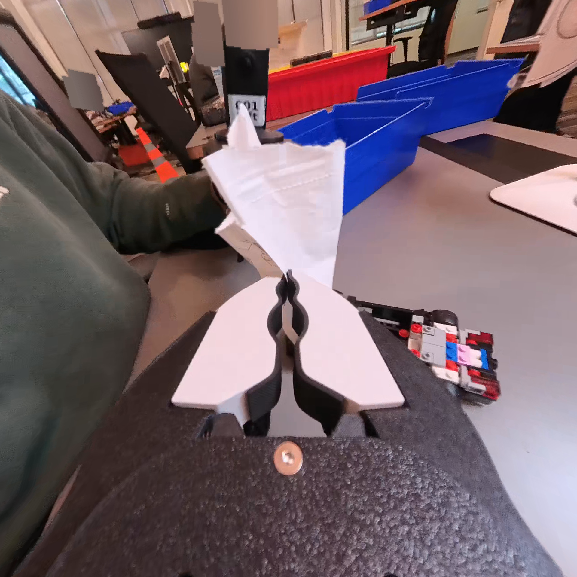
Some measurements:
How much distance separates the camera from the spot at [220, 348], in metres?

roughly 0.080 m

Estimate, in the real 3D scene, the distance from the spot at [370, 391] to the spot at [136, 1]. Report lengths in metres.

roughly 7.842 m

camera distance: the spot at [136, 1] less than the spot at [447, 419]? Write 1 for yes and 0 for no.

0

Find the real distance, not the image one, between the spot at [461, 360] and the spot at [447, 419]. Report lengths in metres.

roughly 0.142 m

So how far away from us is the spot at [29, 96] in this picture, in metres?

roughly 3.784 m

